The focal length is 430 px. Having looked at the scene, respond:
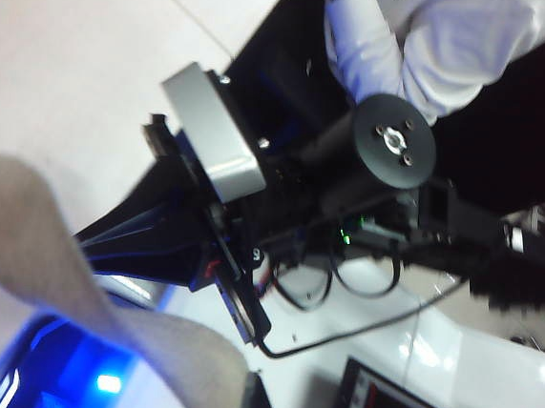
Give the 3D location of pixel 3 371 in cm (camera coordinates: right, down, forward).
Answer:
(-19.2, 12.0, 31.3)

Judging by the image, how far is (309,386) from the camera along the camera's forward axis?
472 mm

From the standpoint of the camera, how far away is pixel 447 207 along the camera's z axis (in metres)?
0.34

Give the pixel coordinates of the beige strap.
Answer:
(37,236)

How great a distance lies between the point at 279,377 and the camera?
45.1cm

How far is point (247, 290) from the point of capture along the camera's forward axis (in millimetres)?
252

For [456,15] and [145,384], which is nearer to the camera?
[145,384]

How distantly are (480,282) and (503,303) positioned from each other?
59 millimetres

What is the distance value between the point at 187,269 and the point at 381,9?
1.918ft

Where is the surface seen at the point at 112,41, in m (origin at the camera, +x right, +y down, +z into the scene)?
(-0.149, -0.152, 0.412)

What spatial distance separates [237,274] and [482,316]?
74.85 inches

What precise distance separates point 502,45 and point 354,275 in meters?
0.38

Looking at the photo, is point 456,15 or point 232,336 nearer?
point 232,336

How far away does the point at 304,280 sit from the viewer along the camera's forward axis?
0.50 m

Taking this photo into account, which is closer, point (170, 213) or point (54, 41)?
point (170, 213)

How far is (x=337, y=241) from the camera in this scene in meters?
0.36

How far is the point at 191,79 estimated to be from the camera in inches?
7.89

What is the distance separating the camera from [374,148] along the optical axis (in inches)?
9.76
